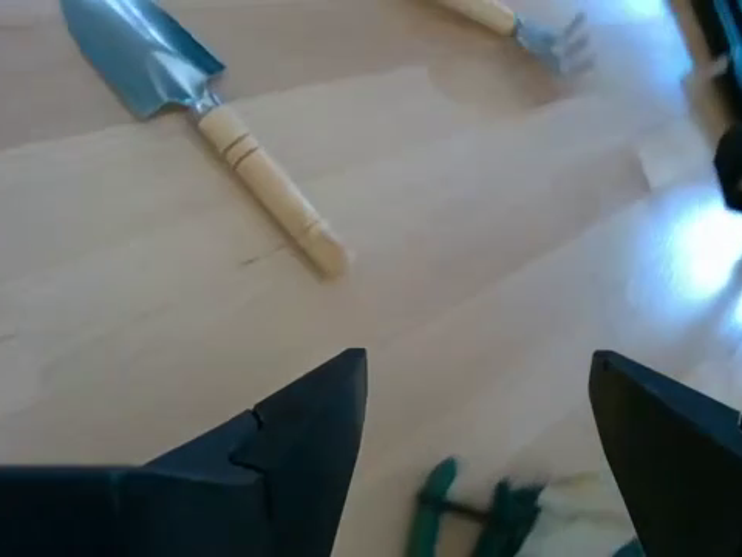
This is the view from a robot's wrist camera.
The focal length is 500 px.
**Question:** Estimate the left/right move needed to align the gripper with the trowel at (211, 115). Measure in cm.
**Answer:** left 11.2

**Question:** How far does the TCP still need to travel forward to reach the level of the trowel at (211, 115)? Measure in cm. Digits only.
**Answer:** 14.5

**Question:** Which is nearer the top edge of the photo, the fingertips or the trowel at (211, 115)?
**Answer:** the trowel at (211, 115)

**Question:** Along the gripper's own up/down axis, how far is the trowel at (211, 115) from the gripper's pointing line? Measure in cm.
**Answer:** up 5.0

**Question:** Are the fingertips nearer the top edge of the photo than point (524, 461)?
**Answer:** yes

